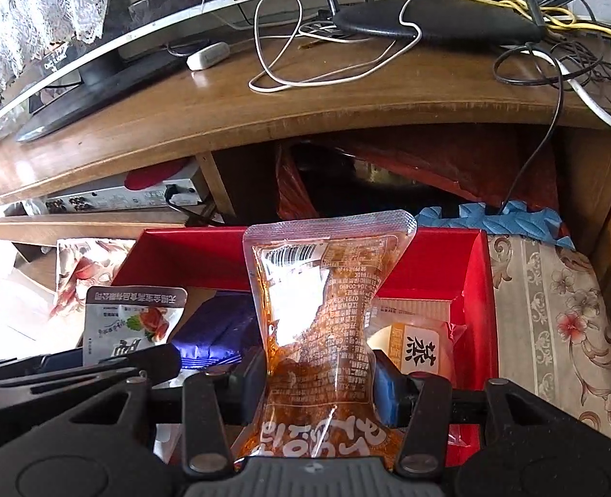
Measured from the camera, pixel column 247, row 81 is 33.9 centimeters away.
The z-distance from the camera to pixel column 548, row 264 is 24.9 centimeters.
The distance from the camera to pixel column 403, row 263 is 25.4 centimeters.
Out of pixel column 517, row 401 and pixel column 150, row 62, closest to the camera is pixel column 517, row 401.
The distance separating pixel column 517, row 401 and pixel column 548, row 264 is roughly 23.3 centimeters.
